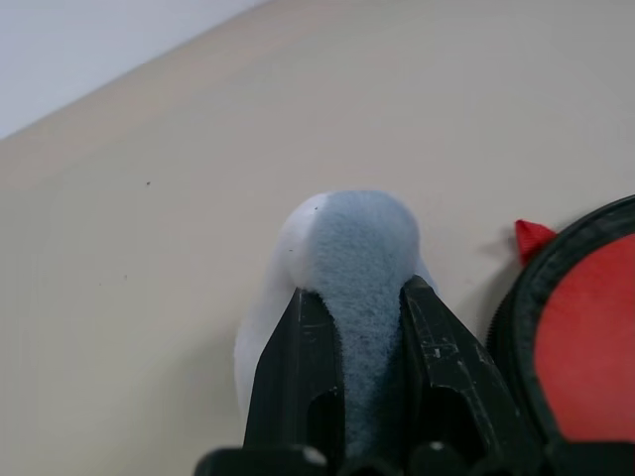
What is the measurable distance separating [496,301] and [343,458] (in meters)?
0.126

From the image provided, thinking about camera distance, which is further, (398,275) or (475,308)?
(475,308)

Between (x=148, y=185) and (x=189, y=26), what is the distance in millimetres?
357

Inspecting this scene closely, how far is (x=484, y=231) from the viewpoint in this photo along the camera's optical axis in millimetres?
188

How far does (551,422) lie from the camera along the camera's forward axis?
0.124 metres

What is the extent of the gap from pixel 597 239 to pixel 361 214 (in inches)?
5.32

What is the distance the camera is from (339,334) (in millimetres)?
72

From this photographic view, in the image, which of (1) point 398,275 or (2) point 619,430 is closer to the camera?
(1) point 398,275

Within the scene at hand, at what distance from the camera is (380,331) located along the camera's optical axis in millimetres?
74

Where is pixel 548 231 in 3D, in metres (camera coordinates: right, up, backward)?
(0.105, 0.005, -0.177)

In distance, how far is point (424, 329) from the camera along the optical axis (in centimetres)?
6.9

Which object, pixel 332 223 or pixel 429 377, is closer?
pixel 429 377

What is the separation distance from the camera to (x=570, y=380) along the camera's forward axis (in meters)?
0.136

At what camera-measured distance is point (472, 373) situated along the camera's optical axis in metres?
0.062

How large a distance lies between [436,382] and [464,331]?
0.013 m

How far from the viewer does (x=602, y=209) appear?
0.169 meters

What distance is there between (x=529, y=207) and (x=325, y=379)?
0.169 meters

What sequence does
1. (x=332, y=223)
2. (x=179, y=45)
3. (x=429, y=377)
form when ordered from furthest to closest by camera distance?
(x=179, y=45) > (x=332, y=223) > (x=429, y=377)

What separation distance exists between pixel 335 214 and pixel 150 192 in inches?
9.36

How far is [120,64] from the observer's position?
50.8 centimetres

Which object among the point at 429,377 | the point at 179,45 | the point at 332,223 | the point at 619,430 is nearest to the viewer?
the point at 429,377

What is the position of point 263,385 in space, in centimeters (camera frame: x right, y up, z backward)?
(-0.9, -2.3, -6.3)

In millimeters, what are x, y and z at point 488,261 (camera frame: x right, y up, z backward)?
(77, -9, -178)
